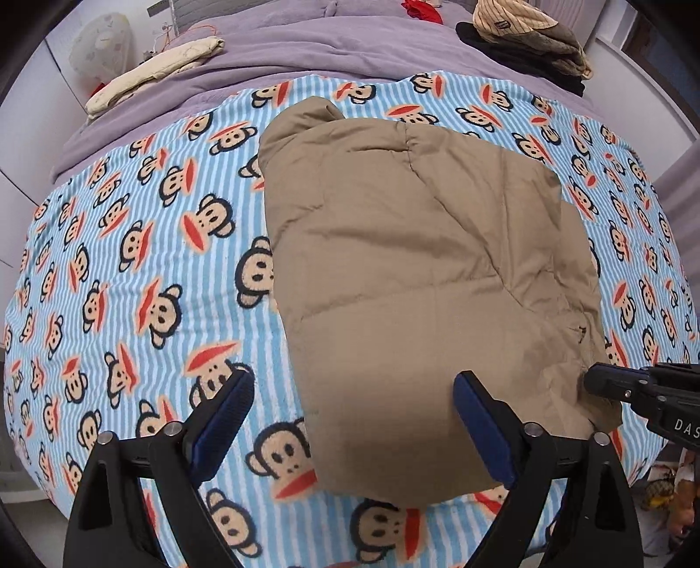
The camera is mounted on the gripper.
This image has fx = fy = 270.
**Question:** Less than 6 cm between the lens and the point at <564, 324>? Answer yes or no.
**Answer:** No.

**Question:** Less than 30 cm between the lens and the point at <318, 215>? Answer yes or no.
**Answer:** Yes.

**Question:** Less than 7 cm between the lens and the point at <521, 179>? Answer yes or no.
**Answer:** No.

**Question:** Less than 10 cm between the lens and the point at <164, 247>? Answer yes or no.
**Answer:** No.

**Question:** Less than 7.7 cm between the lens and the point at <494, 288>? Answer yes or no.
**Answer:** No.

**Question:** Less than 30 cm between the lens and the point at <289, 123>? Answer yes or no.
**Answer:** Yes.

